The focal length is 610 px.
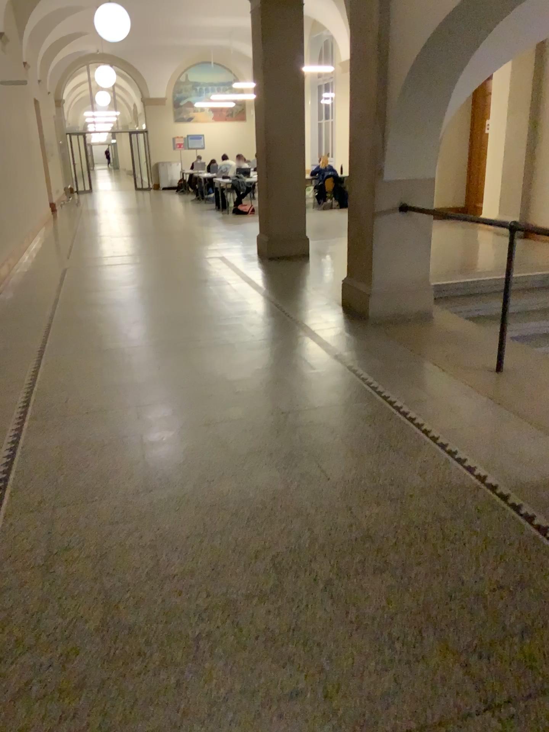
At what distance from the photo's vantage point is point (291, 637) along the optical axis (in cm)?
187

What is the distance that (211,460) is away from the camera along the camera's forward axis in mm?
2949

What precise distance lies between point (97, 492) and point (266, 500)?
77 cm

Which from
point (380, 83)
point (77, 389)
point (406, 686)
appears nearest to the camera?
point (406, 686)

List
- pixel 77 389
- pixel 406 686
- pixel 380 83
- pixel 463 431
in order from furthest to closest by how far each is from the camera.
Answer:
1. pixel 380 83
2. pixel 77 389
3. pixel 463 431
4. pixel 406 686

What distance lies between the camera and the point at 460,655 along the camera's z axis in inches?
70.1

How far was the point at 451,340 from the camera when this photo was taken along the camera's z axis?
4.53m

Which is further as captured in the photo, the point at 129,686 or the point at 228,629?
the point at 228,629

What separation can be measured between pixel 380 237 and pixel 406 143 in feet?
2.45

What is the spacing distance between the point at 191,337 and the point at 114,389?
3.44 ft

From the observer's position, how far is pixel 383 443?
10.0 ft

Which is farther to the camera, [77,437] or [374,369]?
[374,369]

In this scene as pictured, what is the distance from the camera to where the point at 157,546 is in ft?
7.63

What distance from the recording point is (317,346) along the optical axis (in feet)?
14.8

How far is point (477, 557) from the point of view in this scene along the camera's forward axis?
2193mm

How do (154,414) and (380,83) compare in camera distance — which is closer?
(154,414)

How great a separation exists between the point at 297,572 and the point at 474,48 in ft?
12.3

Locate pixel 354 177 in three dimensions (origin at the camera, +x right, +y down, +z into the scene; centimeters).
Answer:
(66, -147, 492)

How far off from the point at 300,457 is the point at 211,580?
0.94m

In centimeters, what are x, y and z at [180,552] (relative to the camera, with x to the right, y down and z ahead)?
(-35, 73, 229)

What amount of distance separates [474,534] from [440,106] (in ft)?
11.1

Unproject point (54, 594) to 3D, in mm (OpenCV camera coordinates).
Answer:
(-754, 816, 2086)

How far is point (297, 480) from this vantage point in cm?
275
